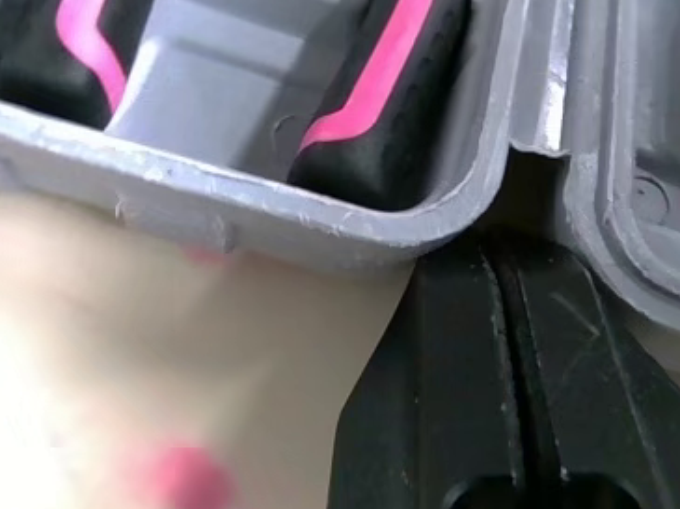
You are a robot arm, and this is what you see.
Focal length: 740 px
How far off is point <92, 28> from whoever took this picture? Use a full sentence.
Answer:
From the lens, point <92, 28> is about 8.2 cm away.
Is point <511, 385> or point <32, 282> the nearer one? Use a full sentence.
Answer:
Between point <511, 385> and point <32, 282>, the one closer to the camera is point <511, 385>.
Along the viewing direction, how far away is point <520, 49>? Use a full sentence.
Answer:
In camera coordinates, point <520, 49> has a depth of 8.8 cm.
